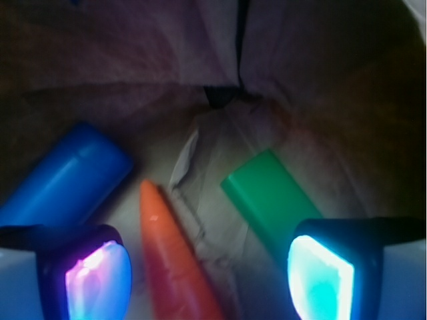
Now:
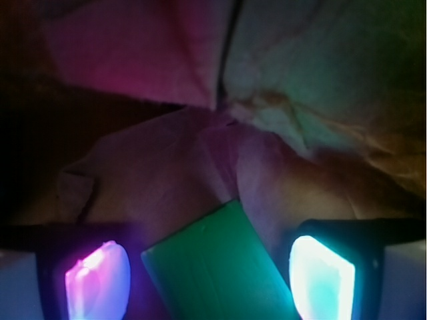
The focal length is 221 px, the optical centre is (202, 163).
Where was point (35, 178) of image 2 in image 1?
[147, 153]
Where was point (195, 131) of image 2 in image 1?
[231, 118]
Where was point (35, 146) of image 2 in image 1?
[144, 136]
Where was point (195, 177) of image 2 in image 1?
[235, 144]
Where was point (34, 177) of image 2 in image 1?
[146, 152]
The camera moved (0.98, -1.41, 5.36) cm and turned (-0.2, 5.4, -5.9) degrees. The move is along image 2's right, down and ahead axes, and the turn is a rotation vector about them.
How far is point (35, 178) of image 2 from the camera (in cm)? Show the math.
Same point in image 1: (147, 153)
Lens distortion: too large to triangulate
Depth ≈ 6.3 cm
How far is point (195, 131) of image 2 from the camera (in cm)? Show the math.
Same point in image 1: (231, 118)
Lens distortion: small
With the camera's turn undone = (231, 118) rotated by (0.2, -5.4, 5.9) degrees = (215, 120)
Disparity in x = 215 - 195 = 20 px
Pixels from centre = 215 - 202 = 13 px
Depth = (focal length · move right - pixels from centre · move ahead) / disparity = (221 · 0.98 - 13 · 5.36) / 20 = (216.58 - 69.68) / 20 = 146.9 / 20 = 7.3 cm
